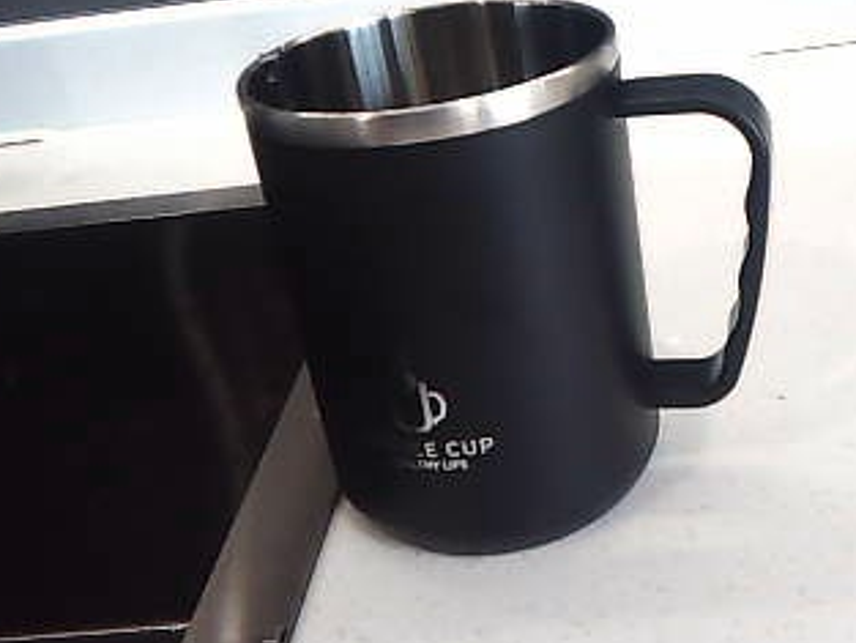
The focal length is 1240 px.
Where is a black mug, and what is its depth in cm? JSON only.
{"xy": [444, 146], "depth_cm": 23.8}
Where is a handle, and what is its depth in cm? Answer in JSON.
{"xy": [679, 384], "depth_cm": 29.4}
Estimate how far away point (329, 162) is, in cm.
24.3
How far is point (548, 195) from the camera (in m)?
0.251
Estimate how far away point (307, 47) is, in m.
0.291
